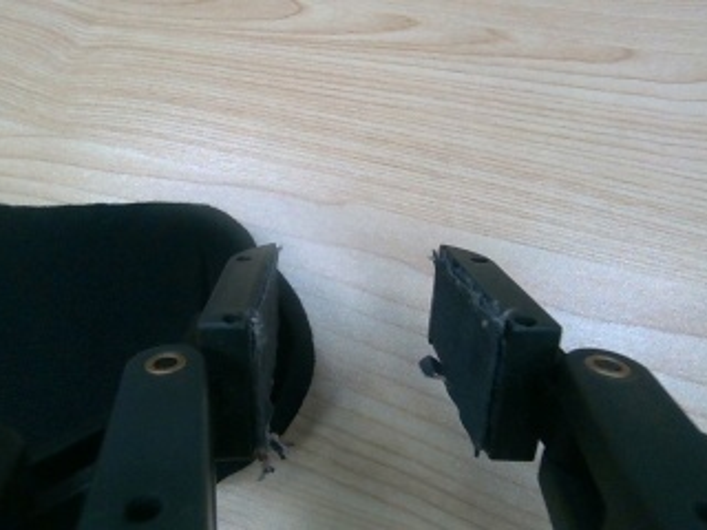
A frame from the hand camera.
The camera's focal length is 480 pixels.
Measured from the camera, point 449,506 is 0.13 metres away.
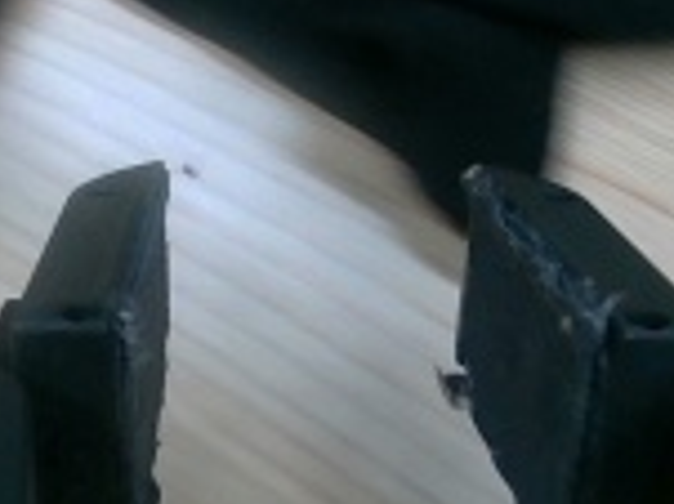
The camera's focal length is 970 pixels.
Measured from the camera, point 636,466 is 0.08 metres away.
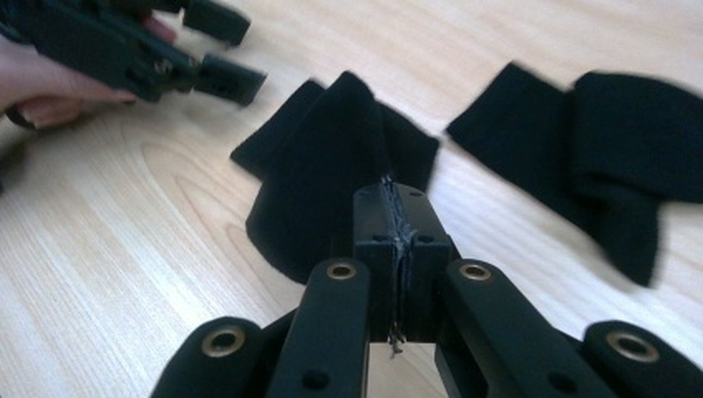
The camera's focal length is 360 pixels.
Measured from the camera, point 630,120 is 0.20 metres away.
